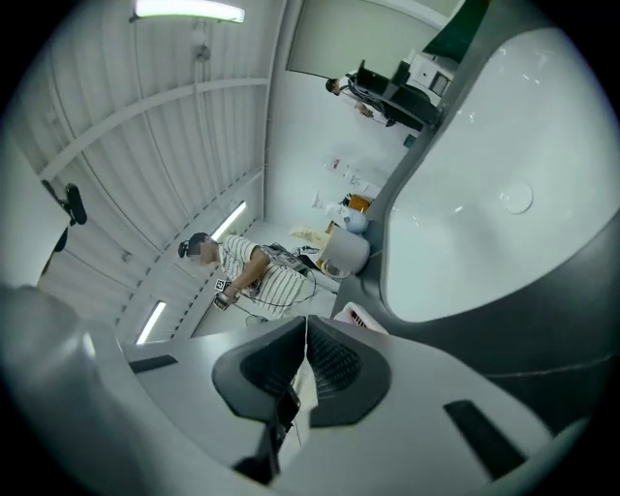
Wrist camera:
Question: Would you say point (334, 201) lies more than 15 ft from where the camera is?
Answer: No

